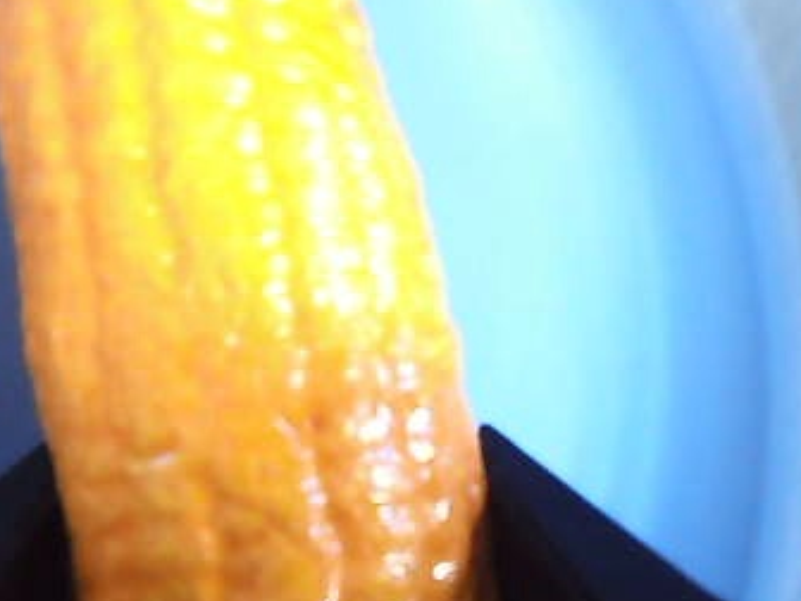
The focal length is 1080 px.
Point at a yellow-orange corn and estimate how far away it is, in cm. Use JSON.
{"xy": [239, 330], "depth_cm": 9.1}
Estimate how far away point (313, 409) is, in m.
0.090
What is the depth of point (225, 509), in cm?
8.9
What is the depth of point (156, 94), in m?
0.096
